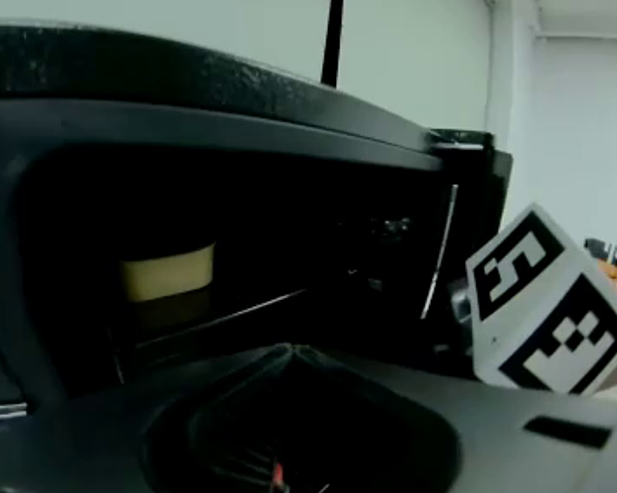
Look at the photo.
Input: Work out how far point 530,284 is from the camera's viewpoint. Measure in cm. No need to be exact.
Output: Its depth is about 10 cm.
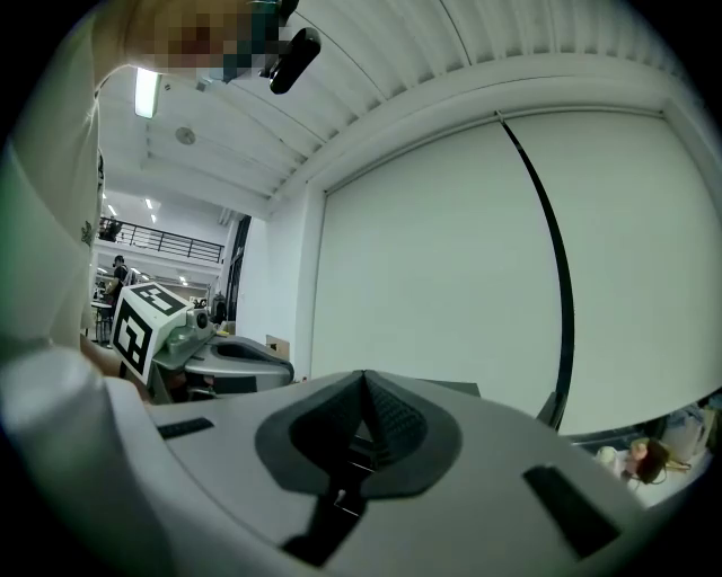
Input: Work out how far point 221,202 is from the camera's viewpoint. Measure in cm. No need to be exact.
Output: Its depth is about 191 cm.
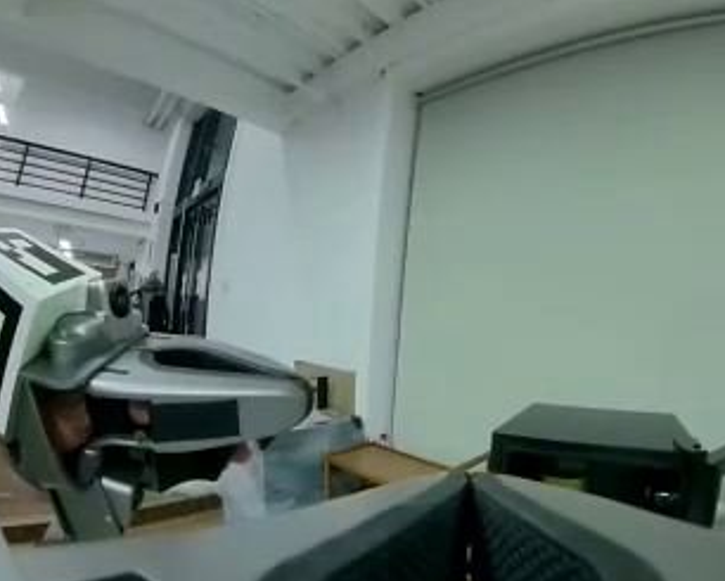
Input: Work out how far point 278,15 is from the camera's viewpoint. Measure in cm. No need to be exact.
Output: Its depth is about 204 cm.
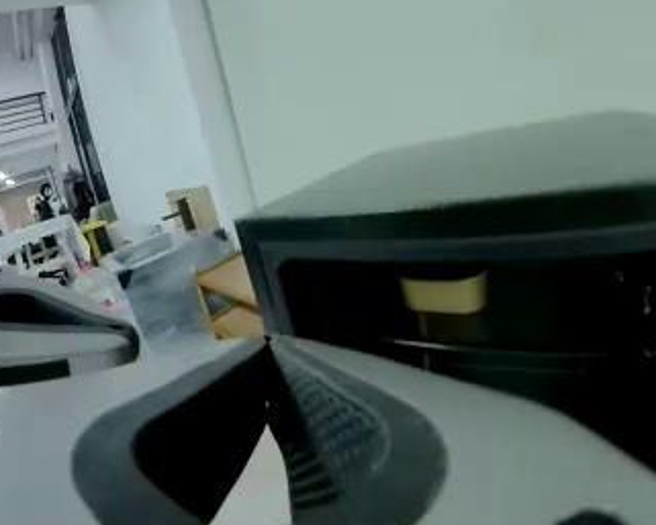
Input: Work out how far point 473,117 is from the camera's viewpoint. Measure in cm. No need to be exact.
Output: Its depth is about 81 cm.
